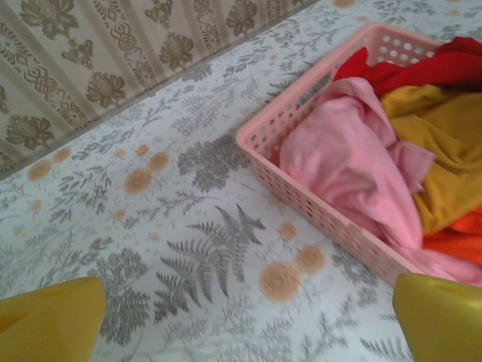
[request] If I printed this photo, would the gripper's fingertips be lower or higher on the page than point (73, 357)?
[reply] higher
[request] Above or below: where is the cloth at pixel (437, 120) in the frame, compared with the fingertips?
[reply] above
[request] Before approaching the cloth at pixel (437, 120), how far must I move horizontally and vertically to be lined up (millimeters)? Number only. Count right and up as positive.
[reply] 159, 12
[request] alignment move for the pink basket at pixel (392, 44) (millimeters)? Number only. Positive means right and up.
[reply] 188, 67
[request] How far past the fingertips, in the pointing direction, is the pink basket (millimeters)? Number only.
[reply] 342
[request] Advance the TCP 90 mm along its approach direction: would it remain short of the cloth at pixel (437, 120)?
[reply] yep
